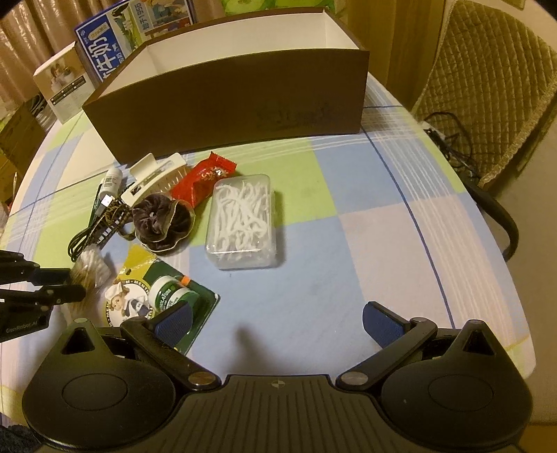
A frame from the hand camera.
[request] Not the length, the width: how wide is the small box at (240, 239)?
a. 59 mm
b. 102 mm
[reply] a.
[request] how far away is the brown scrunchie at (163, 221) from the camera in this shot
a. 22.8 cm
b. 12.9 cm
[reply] a.
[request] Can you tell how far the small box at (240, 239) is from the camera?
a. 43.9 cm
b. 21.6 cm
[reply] b.
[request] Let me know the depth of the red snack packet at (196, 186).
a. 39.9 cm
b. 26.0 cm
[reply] b.
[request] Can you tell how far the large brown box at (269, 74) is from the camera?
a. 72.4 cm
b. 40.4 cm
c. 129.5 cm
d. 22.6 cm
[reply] d.
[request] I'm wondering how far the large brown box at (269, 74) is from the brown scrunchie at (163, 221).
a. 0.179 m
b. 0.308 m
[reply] a.
